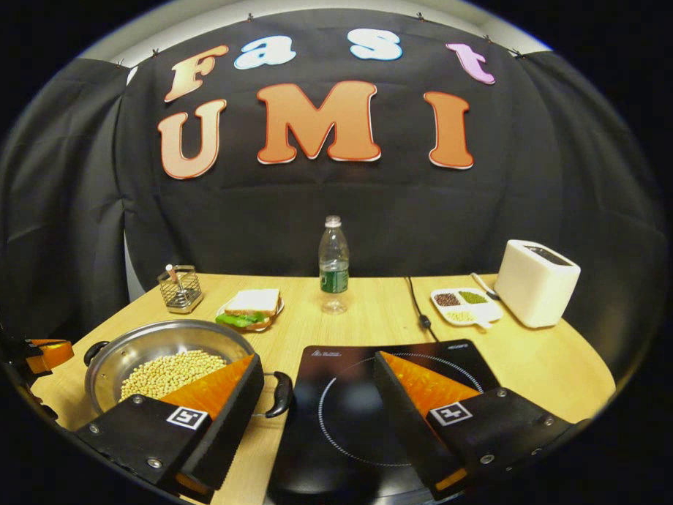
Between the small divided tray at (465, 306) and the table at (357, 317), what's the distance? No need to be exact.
About 26 centimeters
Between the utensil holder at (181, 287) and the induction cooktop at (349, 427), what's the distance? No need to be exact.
About 51 centimeters
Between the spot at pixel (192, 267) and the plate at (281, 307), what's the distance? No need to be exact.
About 27 centimeters
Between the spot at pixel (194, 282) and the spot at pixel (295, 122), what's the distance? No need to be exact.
About 60 centimeters
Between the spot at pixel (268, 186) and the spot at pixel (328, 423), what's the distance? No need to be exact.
About 67 centimeters
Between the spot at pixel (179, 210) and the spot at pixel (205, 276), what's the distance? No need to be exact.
About 29 centimeters
